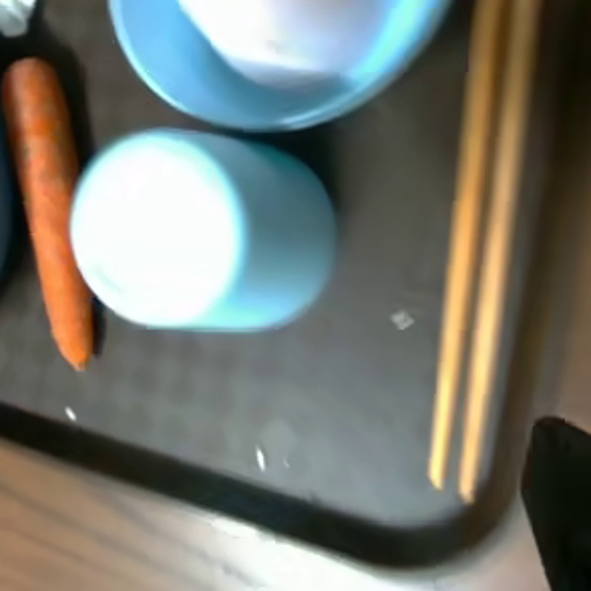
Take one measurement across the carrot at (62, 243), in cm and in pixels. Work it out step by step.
Physical size ≈ 13.4 cm
Edges: (24, 59), (87, 362)
Size in the image = sqrt((87 - 24)^2 + (362 - 59)^2) = 309 px
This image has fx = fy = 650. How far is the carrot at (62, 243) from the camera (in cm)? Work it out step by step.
Depth = focal length * physical size / size in the image = 650 * 13.4 / 309 = 28.2 cm
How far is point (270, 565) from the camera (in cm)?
25.8
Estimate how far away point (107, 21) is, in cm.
29.4
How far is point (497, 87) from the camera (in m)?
0.229
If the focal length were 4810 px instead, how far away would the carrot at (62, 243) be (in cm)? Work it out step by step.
Depth = focal length * physical size / size in the image = 4810 * 13.4 / 309 = 208.6 cm
